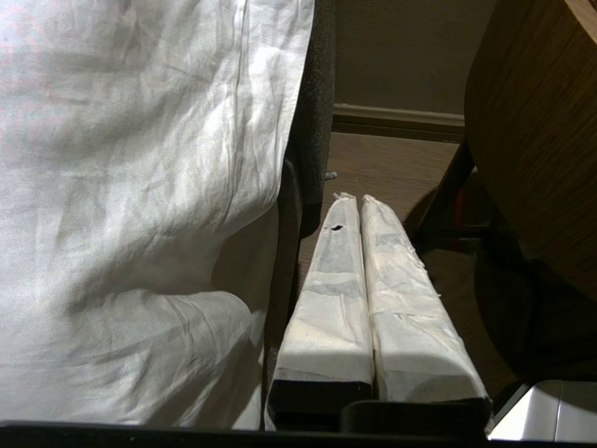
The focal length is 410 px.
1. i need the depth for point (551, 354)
around 53.1 cm
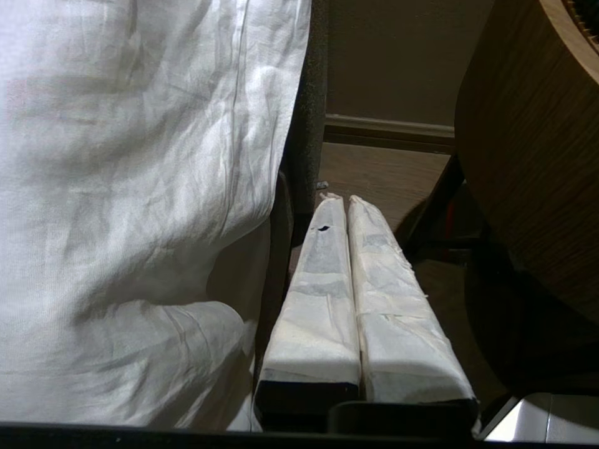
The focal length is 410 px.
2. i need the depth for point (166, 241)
around 17.4 cm
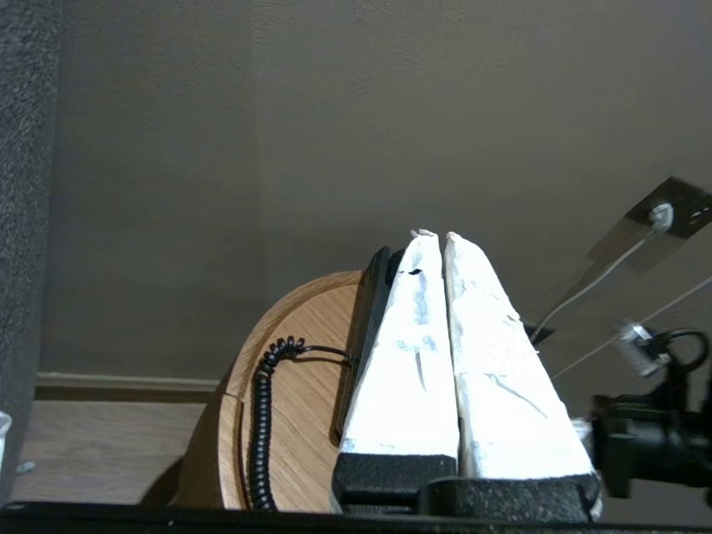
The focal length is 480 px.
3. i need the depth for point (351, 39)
around 41.8 cm
